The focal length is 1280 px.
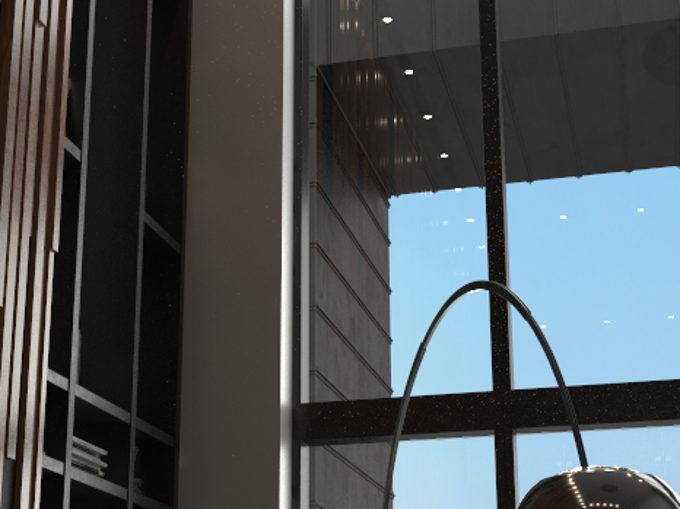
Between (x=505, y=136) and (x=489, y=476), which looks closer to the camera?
(x=489, y=476)

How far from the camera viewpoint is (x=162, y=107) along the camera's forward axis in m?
5.57

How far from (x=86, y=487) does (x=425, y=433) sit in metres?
1.40

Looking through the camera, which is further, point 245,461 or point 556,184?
point 556,184

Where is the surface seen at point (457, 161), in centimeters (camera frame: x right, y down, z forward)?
(50, -39, 548)

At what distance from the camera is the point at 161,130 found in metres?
5.53

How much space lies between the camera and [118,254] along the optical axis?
16.0 feet

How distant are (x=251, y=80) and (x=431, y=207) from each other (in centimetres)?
94

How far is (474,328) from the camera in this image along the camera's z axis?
17.1ft

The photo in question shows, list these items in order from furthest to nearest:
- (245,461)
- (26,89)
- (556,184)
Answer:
(556,184) → (245,461) → (26,89)

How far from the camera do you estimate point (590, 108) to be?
5.41 meters

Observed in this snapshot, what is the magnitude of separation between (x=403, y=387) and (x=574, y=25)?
1.72 meters

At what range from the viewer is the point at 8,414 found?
3.43 m

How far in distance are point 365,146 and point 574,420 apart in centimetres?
335

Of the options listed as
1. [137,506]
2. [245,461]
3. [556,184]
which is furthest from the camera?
[556,184]

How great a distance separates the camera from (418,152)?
5543 mm

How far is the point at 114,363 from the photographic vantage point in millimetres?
4718

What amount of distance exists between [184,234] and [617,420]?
193 centimetres

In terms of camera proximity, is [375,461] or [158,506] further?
[375,461]

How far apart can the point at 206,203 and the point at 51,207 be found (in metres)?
1.62

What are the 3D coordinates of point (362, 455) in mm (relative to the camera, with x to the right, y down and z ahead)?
(92, 819, 5145)

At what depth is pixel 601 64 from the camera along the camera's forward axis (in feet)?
17.9

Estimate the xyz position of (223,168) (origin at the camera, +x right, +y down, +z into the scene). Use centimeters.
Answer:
(-49, -36, 544)
